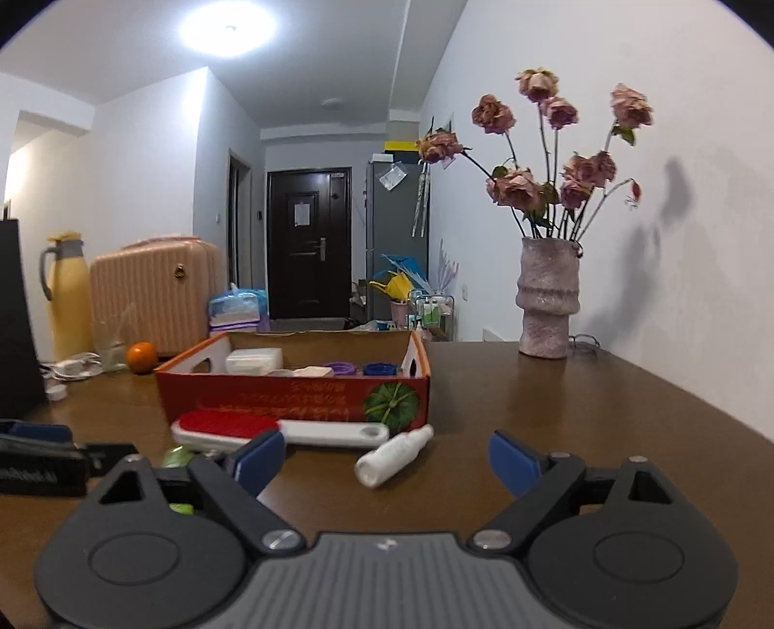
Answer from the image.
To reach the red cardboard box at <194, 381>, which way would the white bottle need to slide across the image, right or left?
left

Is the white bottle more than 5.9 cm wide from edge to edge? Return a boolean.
false

